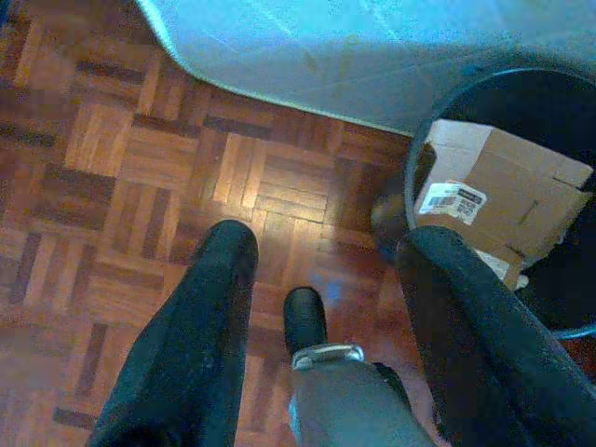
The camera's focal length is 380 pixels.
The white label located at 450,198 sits 54.3 cm from the camera.
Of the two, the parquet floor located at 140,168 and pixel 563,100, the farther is the parquet floor located at 140,168.
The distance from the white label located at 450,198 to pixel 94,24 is 69.1 cm.
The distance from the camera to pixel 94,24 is 68.4 cm.
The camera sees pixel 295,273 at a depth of 66.5 cm.
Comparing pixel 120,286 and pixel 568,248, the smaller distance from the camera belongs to pixel 568,248.
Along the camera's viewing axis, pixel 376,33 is 42.6 cm out.
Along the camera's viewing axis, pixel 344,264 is 67.0 cm out.
